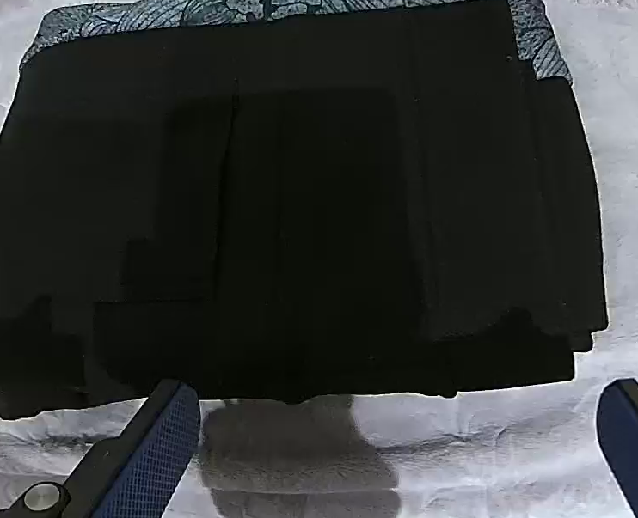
(1) How far is point column 504, row 265 from where the picture was taken?
1: 9.5 inches
2: 6.7 inches
3: 4.7 inches
Solution: 2
(2) How far does point column 499, row 218 lie from the point of view of this shot?
1: 6.9 inches
2: 14.0 inches
Solution: 1
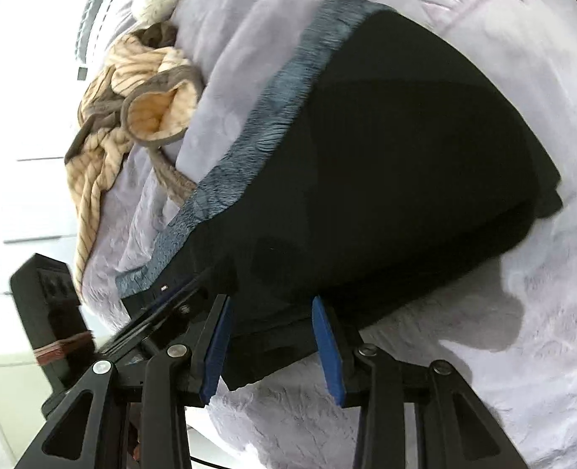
(3) How far is point column 263, row 16 from where the picture was taken?
1: 6.9 inches
2: 11.2 inches
3: 28.9 inches
4: 18.0 inches
Solution: 1
(4) How far does point column 119, row 387 lie from the point of view of this shot?
1: 0.3 inches
2: 0.6 inches
3: 1.2 inches
4: 2.3 inches
Solution: 4
